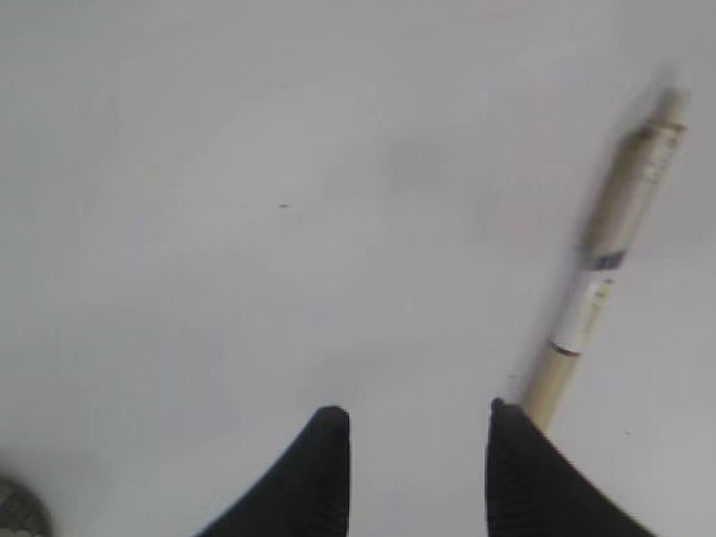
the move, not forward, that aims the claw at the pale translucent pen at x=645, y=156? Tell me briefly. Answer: Roughly 0.073 m right and 0.039 m up.
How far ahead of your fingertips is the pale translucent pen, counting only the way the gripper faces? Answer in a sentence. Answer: It's 0.101 m.
